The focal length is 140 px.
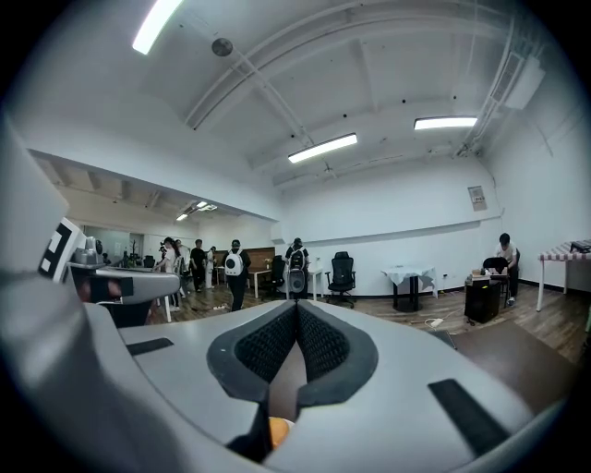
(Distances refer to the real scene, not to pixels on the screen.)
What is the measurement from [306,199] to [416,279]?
3.32 metres

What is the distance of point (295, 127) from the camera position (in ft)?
7.57

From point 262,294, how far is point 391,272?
344.8 centimetres

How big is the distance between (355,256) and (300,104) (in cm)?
336.5

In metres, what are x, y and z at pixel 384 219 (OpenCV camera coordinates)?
(2.039, -0.286, 2.942)

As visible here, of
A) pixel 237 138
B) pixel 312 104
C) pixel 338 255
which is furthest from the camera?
pixel 338 255

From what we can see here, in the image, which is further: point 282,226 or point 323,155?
point 282,226

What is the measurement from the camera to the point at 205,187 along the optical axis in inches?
88.37

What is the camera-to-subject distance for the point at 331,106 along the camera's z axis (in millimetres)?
1935

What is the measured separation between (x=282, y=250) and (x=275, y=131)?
122.98 inches

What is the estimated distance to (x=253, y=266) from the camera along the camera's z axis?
471.5 centimetres

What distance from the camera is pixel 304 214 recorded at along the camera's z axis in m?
4.01

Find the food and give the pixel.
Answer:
(276, 430)

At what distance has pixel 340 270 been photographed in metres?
3.15

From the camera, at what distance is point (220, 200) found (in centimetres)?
251.5

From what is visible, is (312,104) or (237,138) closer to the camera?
(312,104)

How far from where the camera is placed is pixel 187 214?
5.02 m

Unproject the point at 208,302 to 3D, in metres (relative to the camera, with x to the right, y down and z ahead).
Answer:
(-2.332, 1.870, 3.111)
